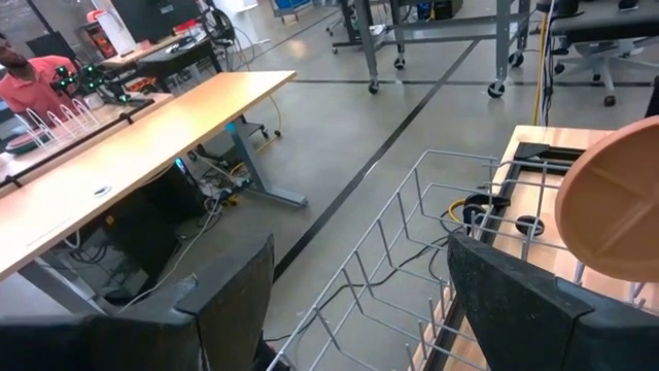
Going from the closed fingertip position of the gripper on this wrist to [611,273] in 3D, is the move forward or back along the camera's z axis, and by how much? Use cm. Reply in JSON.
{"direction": "forward", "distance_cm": 24.9}

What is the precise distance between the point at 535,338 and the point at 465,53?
3.72 m

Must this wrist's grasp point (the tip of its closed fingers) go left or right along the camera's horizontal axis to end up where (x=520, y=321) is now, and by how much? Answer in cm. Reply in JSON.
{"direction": "right", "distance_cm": 3.1}

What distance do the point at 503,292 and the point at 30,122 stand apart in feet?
8.79

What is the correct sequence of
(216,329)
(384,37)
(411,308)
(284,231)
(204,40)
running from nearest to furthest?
1. (216,329)
2. (411,308)
3. (284,231)
4. (204,40)
5. (384,37)

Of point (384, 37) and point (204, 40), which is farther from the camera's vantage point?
point (384, 37)

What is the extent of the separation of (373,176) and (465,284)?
83.47 inches

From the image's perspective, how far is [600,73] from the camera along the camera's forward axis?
220.7cm

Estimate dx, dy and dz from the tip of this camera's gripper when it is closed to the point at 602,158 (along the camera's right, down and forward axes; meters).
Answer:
(0.257, -0.049, 0.217)

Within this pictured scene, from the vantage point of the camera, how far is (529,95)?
2.44m

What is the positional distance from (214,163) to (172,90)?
695 millimetres

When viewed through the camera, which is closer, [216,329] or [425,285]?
[216,329]

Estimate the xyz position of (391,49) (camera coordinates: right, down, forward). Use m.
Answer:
(0.692, -1.619, 3.884)

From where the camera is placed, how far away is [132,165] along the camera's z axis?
56.46 inches

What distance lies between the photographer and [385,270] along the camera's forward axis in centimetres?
165.6

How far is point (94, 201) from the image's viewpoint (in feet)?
4.17

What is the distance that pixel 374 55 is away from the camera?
9.859 feet

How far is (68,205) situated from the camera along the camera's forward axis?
1.29m

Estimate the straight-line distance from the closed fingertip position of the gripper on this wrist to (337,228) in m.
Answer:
1.83

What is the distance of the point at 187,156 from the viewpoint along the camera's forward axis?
299.0 cm

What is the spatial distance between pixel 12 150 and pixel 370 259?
6.863ft

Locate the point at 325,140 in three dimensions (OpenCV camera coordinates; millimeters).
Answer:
(-54, -387, 2704)

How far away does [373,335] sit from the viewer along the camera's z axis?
1.43 m

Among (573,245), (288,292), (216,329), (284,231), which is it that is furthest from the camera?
(284,231)

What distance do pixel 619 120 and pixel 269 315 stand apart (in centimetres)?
227.4

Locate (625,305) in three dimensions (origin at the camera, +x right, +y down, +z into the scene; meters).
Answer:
(0.055, 0.022, 0.062)

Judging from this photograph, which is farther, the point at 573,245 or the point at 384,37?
the point at 384,37
